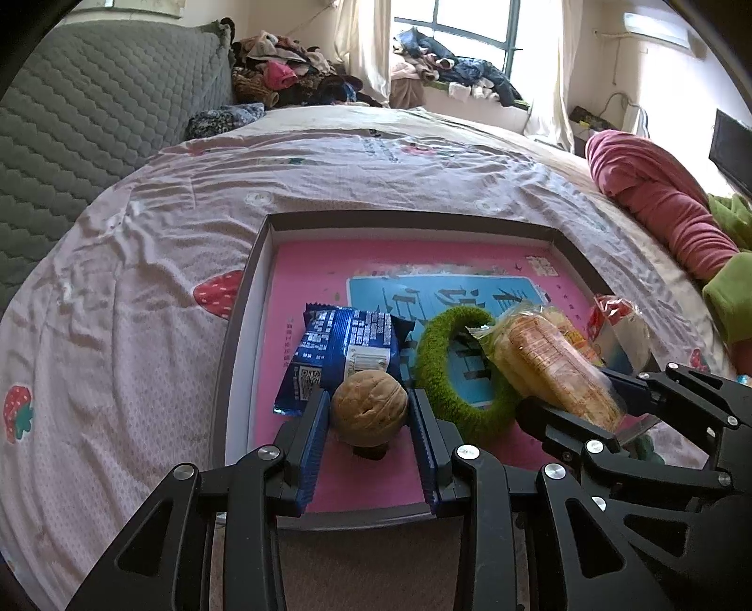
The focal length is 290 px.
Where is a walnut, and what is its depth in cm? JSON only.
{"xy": [369, 407], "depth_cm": 11.0}
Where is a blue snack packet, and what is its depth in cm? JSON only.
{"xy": [343, 348], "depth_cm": 14.7}
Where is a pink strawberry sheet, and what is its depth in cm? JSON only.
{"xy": [141, 292], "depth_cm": 19.3}
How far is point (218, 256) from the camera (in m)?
0.227
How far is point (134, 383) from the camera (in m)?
0.141
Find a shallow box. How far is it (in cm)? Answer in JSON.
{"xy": [245, 292], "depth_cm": 17.1}
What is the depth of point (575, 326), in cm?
20.5
